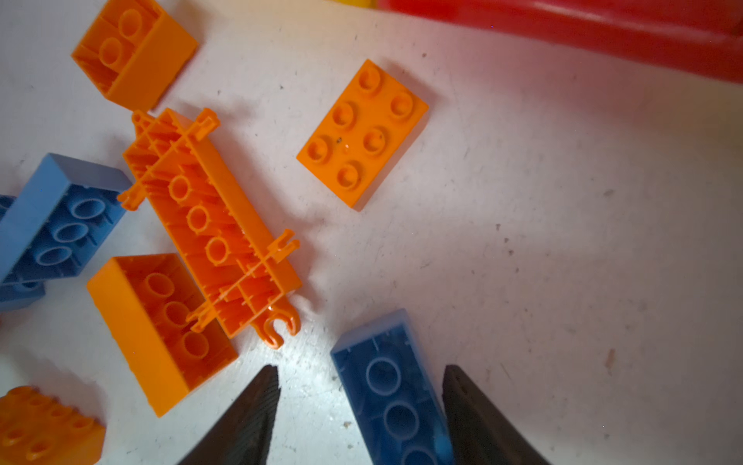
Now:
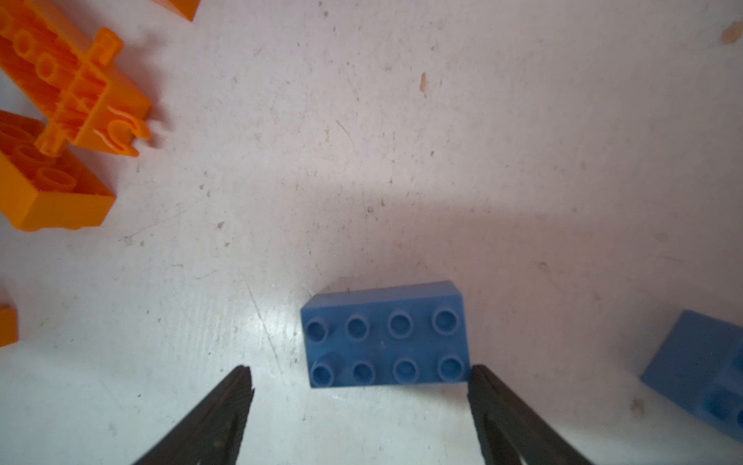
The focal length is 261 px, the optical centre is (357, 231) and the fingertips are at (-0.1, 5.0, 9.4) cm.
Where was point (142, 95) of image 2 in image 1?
[295, 274]
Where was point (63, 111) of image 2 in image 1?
[225, 299]
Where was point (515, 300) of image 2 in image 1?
out of view
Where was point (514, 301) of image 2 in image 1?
out of view
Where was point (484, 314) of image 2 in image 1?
out of view
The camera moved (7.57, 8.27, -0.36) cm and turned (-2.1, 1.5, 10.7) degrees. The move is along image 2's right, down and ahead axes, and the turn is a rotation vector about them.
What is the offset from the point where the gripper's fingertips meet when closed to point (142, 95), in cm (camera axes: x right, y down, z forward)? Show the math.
In image 1: (295, 274)
Lens distortion: small
Corrected for the turn = (295, 274) rotated by (2.1, -1.5, -10.7) degrees = (296, 276)
Parallax in y = 276 - 95 = 181 px
Pixels from centre = 276 - 231 = 45 px
Depth = (focal length * move down - pixels from centre * move ahead) / parallax = (261 * 8.27 - 45 * (-0.36)) / 181 = (2158.47 - (-16.2)) / 181 = 2174.67 / 181 = 12.0 cm
Right of the camera ≈ -9.9 cm
Down from the camera ≈ -5.9 cm
Offset = (right, down, depth) - fingertips = (-9.9, -5.9, 12.0) - (-0.1, 5.0, 9.4) = (-9.8, -10.9, 2.6) cm
Between the fingers? no
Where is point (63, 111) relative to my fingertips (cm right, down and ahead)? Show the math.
In image 1: (225, 299)
Lens distortion: small
Corrected for the turn = (225, 299) rotated by (2.1, -1.5, -10.7) degrees = (232, 314)
Parallax in y = 314 - 111 = 203 px
Pixels from centre = 314 - 231 = 83 px
Depth = (focal length * move down - pixels from centre * move ahead) / parallax = (261 * 8.27 - 83 * (-0.36)) / 203 = (2158.47 - (-29.88)) / 203 = 2188.35 / 203 = 10.8 cm
Right of the camera ≈ -12.2 cm
Down from the camera ≈ -4.7 cm
Offset = (right, down, depth) - fingertips = (-12.2, -4.7, 10.8) - (-0.1, 5.0, 9.4) = (-12.1, -9.7, 1.4) cm
Between the fingers? no
